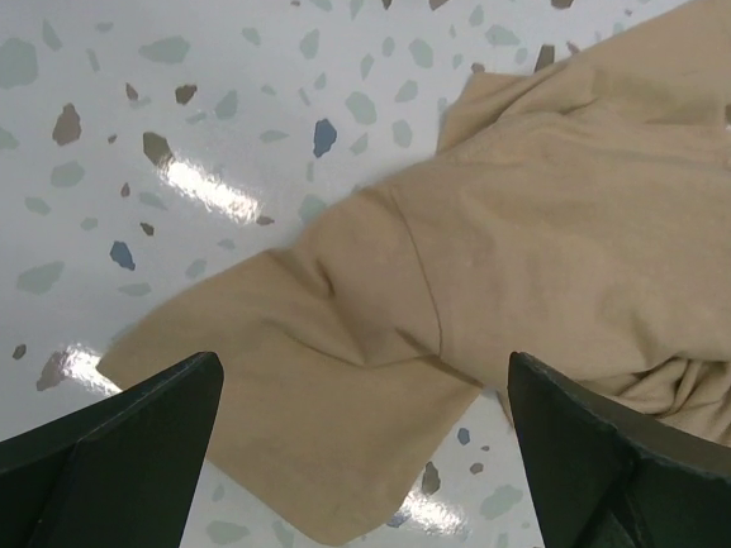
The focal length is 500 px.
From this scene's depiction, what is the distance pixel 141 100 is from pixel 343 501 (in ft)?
0.76

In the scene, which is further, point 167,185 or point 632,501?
point 167,185

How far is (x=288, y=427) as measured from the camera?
258mm

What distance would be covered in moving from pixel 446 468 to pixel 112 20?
295 mm

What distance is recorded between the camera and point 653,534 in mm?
67

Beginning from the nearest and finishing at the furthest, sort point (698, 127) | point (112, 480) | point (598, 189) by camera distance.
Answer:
point (112, 480), point (598, 189), point (698, 127)

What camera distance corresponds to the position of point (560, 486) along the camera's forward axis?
103 mm

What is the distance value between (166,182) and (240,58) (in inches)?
3.03

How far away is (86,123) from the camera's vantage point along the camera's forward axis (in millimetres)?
250

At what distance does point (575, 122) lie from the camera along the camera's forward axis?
0.29 metres

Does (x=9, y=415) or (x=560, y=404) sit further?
(x=9, y=415)

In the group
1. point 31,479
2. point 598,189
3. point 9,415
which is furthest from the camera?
point 598,189

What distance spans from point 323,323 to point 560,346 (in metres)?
0.12

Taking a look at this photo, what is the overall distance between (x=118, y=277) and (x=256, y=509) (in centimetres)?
13.7

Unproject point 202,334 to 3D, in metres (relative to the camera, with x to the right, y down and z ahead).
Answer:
(-0.082, 0.031, 0.252)

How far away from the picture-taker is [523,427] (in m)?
0.13

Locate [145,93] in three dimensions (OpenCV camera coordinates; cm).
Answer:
(-11.1, -9.2, 25.6)

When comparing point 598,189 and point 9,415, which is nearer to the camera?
point 9,415

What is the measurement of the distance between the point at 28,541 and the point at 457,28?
0.31 meters

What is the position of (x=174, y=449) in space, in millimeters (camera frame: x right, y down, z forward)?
(-45, 41, 116)

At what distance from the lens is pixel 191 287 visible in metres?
0.26

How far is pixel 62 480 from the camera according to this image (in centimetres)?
7.7

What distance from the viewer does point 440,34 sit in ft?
0.95
